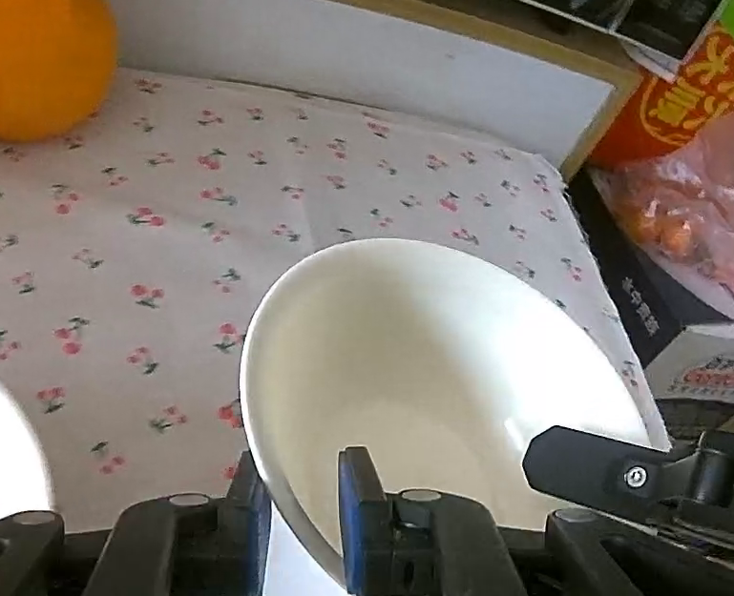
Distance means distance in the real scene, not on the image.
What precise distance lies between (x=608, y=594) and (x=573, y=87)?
20.16 inches

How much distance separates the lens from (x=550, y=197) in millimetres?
491

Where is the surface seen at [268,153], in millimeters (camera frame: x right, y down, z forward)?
(-57, -85, 408)

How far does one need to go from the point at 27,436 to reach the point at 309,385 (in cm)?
8.9

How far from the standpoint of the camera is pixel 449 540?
90mm

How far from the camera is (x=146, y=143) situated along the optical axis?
37.5cm

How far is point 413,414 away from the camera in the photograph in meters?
0.197

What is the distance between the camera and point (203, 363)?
0.986 feet

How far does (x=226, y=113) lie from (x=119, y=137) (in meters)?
0.075

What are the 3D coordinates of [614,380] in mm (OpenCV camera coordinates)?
(70, 23, 192)

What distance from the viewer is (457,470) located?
192 millimetres

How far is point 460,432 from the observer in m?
0.200

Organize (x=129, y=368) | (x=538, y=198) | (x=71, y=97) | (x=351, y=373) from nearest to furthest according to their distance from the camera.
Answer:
(x=351, y=373)
(x=129, y=368)
(x=71, y=97)
(x=538, y=198)

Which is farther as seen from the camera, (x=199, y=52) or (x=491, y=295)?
(x=199, y=52)

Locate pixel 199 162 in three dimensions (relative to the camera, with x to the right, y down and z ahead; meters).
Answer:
(-0.092, -0.075, 0.381)

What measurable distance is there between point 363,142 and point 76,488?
0.958 feet

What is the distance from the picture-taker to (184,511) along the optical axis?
3.80 inches

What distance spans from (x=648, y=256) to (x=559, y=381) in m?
0.530

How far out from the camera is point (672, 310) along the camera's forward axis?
2.059 feet

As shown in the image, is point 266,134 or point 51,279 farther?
point 266,134

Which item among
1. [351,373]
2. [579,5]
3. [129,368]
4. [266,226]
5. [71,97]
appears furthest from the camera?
[579,5]

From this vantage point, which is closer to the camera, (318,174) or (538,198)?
(318,174)

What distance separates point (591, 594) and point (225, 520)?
55 millimetres
